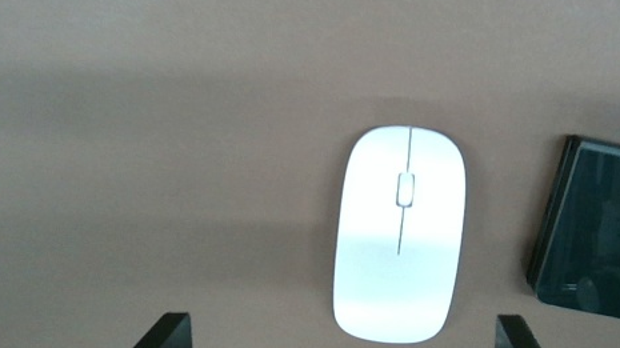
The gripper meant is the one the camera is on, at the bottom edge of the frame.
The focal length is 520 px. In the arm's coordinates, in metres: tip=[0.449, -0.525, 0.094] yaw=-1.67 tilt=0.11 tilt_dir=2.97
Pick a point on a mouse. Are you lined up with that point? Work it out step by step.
Mouse: pixel (400, 231)
Spot straight below the gripper: (355, 253)
Gap right in the picture ≈ 0.021 m
Gap up in the picture ≈ 0.010 m
Picture right, in the arm's axes = (cos(yaw), sin(yaw)) = (cos(-1.67), sin(-1.67)) = (-0.099, -0.995)
Picture up, in the arm's axes = (-sin(yaw), cos(yaw)) = (0.995, -0.099)
Move = gap right * picture right + gap up * picture up = 0.021 * (-0.099, -0.995) + 0.010 * (0.995, -0.099) = (0.008, -0.022) m
Target = tip + move = (0.449, -0.525) + (0.008, -0.022) = (0.457, -0.547) m
Distance to move = sqrt(0.008^2 + (-0.022)^2) = 0.023 m
Lined up (within 0.02 m)? 0.023 >= 0.02, so no
